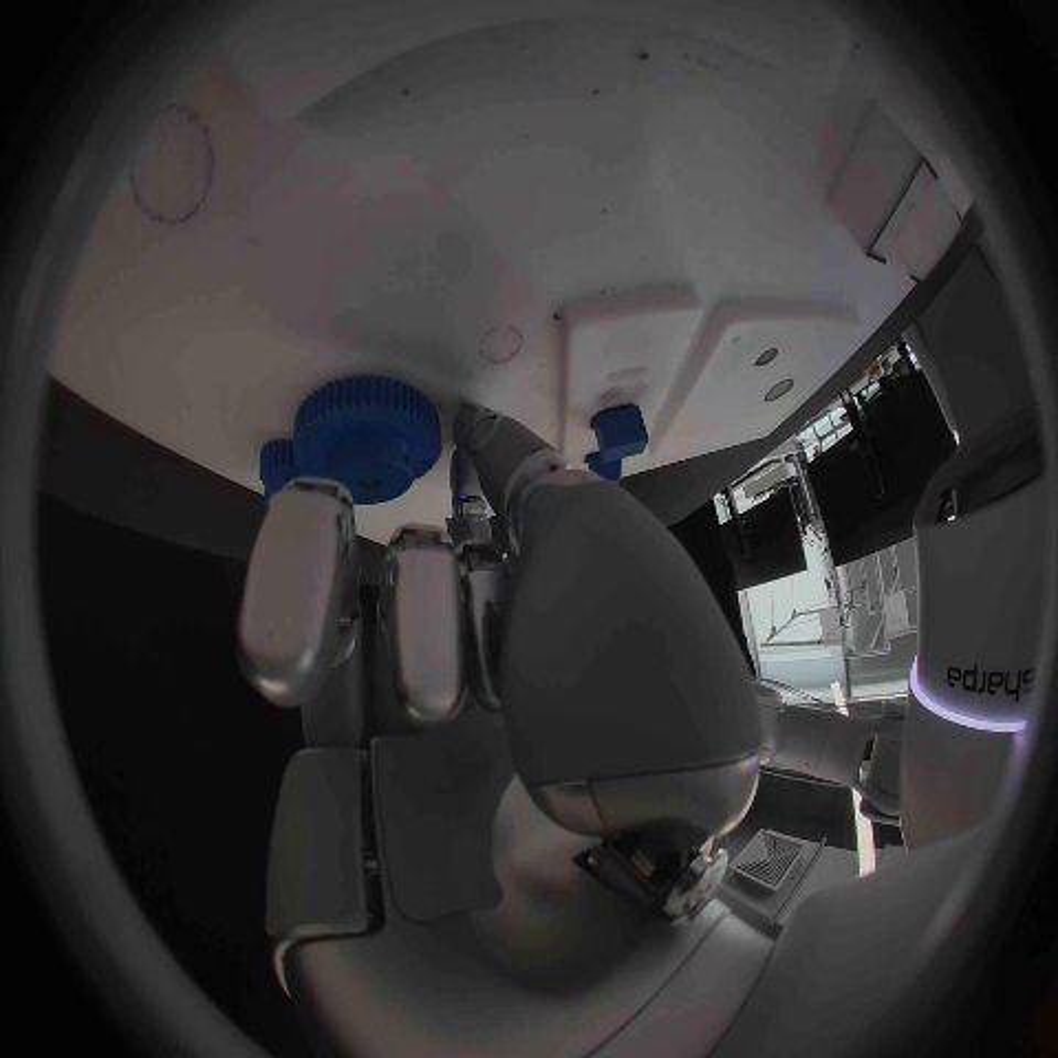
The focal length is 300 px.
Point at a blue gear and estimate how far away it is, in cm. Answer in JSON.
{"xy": [366, 439], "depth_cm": 9.4}
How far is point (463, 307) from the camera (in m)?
0.077
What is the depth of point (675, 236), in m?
0.064
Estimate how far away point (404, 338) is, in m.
0.080
